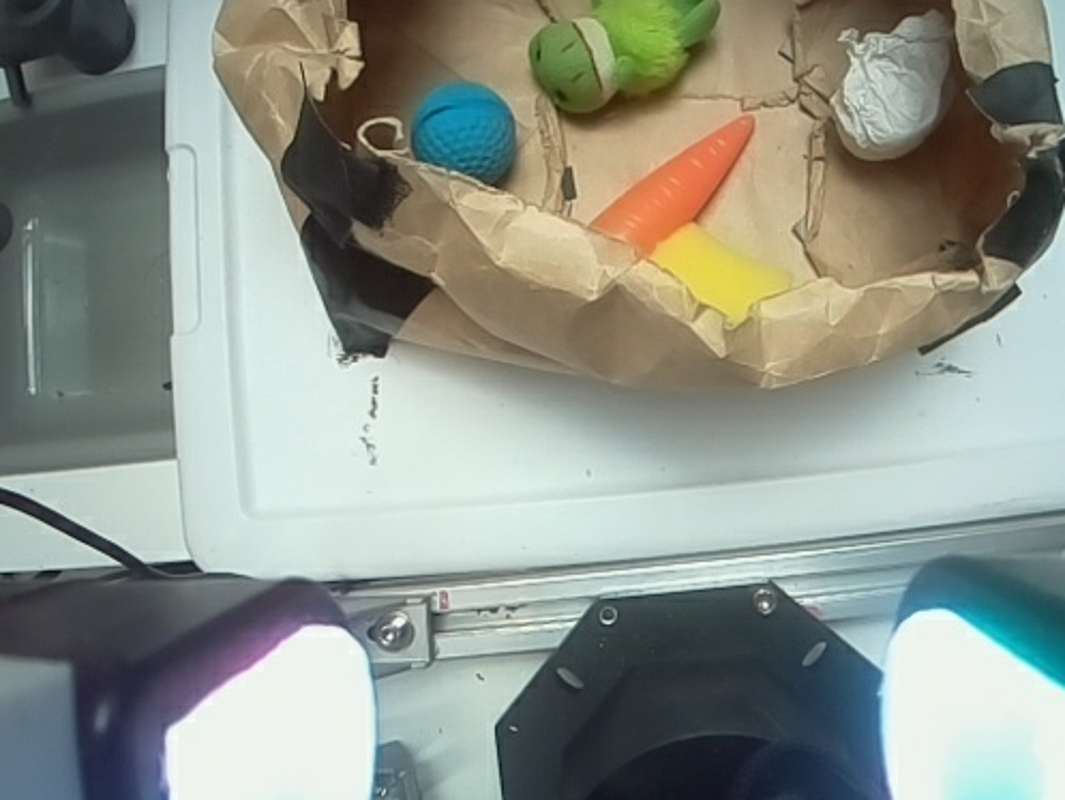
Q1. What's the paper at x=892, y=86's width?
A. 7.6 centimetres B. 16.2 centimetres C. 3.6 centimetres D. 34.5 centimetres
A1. C

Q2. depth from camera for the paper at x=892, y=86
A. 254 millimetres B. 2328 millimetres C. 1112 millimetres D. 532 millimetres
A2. A

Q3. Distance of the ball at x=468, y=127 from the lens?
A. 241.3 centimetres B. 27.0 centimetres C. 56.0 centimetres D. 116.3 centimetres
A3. B

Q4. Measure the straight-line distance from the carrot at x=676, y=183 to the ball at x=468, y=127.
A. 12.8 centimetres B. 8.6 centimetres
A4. B

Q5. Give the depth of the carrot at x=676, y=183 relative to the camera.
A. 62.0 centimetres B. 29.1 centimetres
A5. B

